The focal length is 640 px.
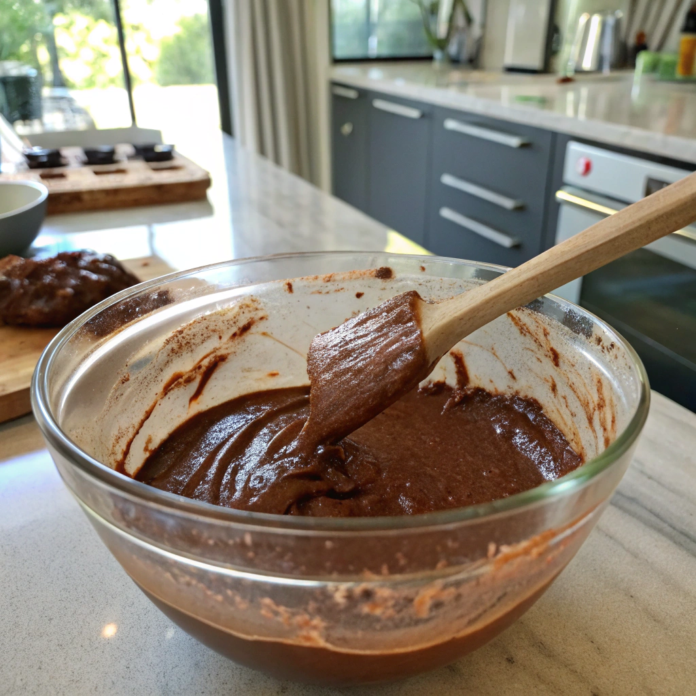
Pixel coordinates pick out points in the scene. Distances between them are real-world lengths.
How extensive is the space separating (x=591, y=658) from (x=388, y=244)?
0.96 meters

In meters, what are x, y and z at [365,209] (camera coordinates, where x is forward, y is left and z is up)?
(3.59, -0.10, 0.78)

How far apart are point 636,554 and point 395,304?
0.33m

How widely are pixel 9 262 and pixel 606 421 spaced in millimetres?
977

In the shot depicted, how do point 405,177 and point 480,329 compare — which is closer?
point 480,329

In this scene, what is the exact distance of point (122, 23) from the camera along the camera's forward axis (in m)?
3.30

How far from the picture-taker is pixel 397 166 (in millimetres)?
3121

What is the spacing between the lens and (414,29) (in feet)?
12.7

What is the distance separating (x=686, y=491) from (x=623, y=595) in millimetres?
176

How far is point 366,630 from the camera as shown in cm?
41

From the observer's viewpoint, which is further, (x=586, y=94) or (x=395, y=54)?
(x=395, y=54)

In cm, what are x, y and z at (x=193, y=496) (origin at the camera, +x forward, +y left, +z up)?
(65, 16, -15)

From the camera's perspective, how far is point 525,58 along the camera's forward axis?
10.2 ft

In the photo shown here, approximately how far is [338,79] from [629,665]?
3.47m

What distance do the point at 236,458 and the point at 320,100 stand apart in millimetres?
3401

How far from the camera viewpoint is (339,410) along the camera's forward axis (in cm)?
63

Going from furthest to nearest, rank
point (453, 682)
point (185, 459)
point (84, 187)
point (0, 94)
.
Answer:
1. point (0, 94)
2. point (84, 187)
3. point (185, 459)
4. point (453, 682)

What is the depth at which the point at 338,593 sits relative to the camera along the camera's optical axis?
390 mm

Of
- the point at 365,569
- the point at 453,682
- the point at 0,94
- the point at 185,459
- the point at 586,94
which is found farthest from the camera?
the point at 0,94

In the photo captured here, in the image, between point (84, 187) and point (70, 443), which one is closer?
point (70, 443)

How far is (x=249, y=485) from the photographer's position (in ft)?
2.08

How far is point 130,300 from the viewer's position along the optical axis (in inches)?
27.7

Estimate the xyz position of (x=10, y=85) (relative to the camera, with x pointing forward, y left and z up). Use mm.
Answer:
(2963, 1560, 1214)
